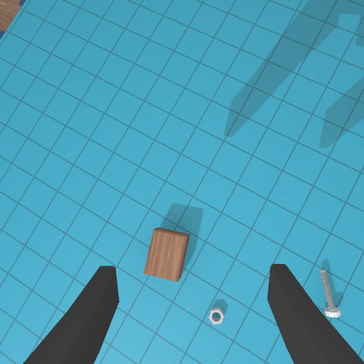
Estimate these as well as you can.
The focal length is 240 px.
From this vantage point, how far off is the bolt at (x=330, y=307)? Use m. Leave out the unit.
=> 0.158
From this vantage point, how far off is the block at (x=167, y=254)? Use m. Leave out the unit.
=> 0.170
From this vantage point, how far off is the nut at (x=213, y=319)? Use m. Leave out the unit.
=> 0.173
